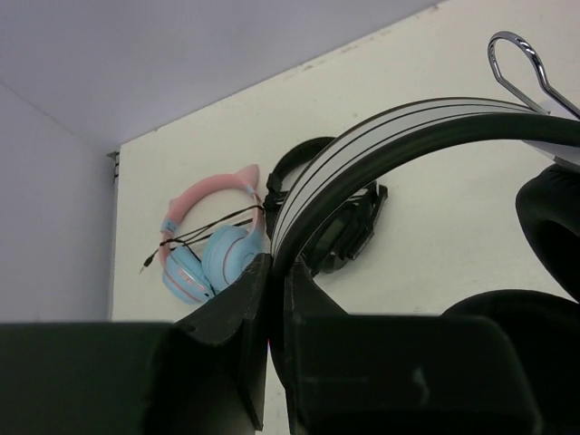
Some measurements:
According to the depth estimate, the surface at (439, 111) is 11.4 centimeters from the camera.
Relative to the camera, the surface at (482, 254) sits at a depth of 41.4 centimeters.
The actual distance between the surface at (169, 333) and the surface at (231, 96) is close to 69.0 centimeters.
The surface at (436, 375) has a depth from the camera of 3.2 centimeters.
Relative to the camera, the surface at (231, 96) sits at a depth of 67.2 centimeters.
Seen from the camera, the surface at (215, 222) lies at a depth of 51.4 centimeters.
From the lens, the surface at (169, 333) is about 3.8 centimeters away.
